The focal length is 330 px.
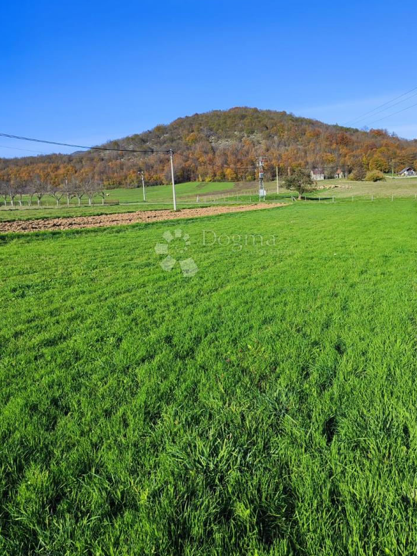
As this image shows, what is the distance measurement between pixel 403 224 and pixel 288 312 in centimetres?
1846

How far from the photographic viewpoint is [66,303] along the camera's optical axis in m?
6.90

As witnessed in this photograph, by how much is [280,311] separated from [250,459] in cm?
350

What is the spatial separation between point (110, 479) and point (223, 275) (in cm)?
662

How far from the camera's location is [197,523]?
220 centimetres

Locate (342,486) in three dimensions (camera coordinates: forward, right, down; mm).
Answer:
(2370, 927, 1429)

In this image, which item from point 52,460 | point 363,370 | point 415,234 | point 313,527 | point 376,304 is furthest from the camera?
point 415,234

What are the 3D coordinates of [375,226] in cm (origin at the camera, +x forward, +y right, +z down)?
(1970, 1020, -316)

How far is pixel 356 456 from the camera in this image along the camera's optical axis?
2653 mm

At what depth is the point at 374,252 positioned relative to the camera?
11.5 metres

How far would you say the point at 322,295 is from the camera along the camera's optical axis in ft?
22.7

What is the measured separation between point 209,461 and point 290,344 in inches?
91.6

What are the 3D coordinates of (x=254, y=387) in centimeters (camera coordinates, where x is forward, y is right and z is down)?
(369, 51, 118)

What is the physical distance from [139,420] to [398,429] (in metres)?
2.29

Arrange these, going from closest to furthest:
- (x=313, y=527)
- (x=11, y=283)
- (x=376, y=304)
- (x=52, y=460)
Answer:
(x=313, y=527) → (x=52, y=460) → (x=376, y=304) → (x=11, y=283)

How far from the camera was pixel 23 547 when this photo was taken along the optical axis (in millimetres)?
2174

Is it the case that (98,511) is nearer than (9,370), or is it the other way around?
(98,511)

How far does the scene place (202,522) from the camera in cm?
222

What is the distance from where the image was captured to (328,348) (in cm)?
444

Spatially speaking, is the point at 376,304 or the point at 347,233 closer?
the point at 376,304

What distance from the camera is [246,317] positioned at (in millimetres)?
5851

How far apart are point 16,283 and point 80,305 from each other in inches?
117

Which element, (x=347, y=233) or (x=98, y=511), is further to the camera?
(x=347, y=233)
